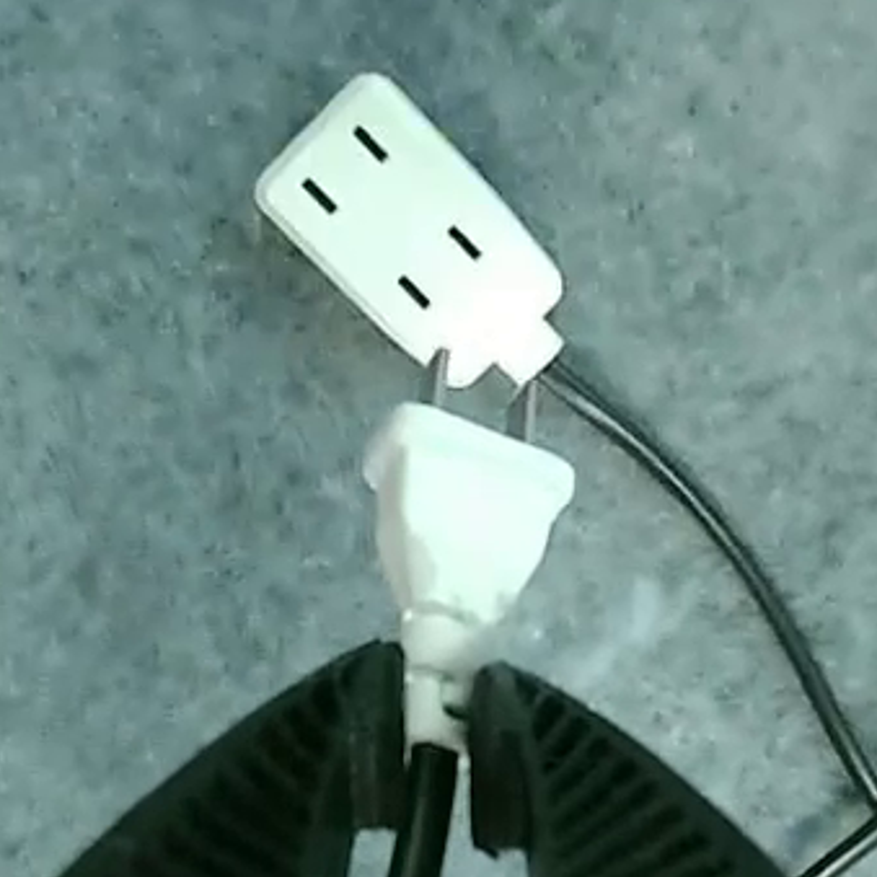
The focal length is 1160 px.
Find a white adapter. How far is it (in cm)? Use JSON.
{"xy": [371, 192], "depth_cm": 18.9}
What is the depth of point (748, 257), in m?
0.21
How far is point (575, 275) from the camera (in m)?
0.21
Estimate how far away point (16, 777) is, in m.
0.23
